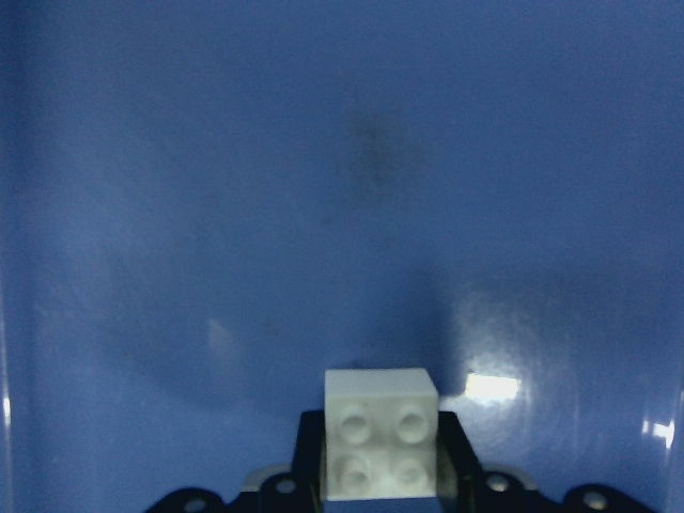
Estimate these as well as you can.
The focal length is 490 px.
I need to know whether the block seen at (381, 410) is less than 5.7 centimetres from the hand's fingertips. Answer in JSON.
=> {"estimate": true}
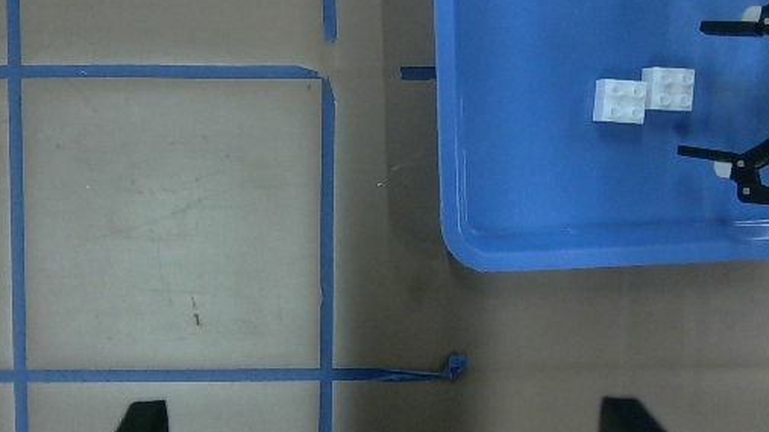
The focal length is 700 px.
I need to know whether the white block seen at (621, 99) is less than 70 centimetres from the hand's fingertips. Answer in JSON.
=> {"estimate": true}
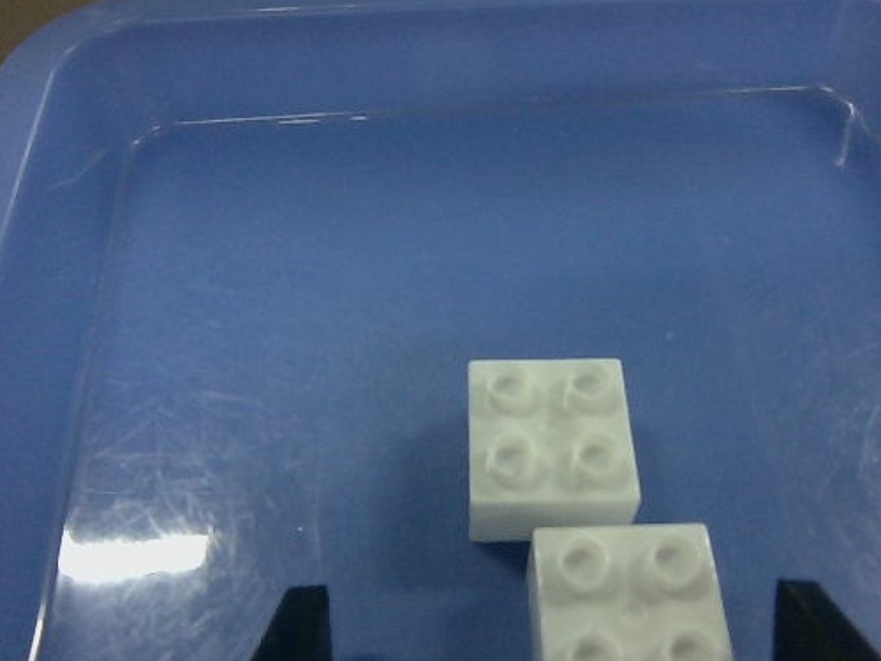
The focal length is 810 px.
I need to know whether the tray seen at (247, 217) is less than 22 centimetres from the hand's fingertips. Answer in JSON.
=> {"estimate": true}
